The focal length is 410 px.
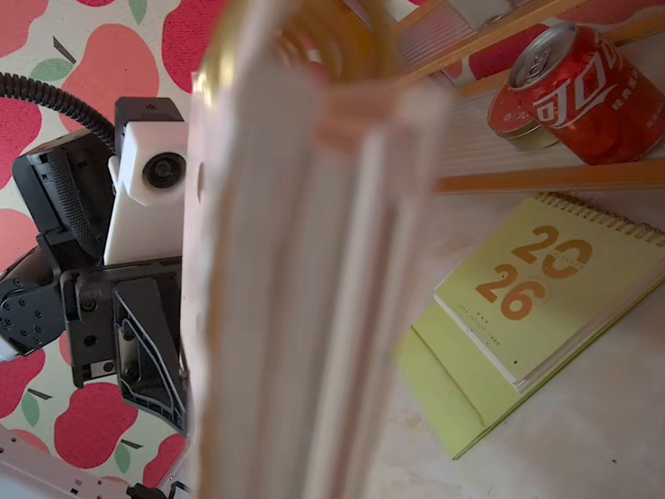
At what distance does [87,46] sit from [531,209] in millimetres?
665

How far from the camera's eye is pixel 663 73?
17.99 inches

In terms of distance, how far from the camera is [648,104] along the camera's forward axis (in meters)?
0.396

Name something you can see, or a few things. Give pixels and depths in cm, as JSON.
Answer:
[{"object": "red can", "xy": [585, 100], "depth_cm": 38.0}, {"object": "yellow-green calendar", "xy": [547, 302], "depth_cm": 38.1}]

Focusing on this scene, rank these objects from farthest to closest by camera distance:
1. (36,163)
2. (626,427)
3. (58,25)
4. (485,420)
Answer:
1. (58,25)
2. (485,420)
3. (626,427)
4. (36,163)

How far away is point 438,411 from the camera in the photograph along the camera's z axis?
40.0cm

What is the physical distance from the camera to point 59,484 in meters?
0.369

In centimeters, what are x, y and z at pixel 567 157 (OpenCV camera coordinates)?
(22.2, -8.2, 48.3)

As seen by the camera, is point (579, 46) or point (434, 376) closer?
point (579, 46)

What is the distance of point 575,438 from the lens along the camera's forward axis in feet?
1.037

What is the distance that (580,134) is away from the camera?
0.403m

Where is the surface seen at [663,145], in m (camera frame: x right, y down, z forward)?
(0.255, -0.075, 0.411)

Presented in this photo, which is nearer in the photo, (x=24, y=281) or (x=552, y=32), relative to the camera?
(x=24, y=281)

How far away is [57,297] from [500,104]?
1.702ft

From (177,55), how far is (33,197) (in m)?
0.540

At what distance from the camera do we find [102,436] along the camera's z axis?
2.388ft

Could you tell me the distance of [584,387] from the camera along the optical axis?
33.4cm

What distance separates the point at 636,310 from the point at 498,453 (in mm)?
134
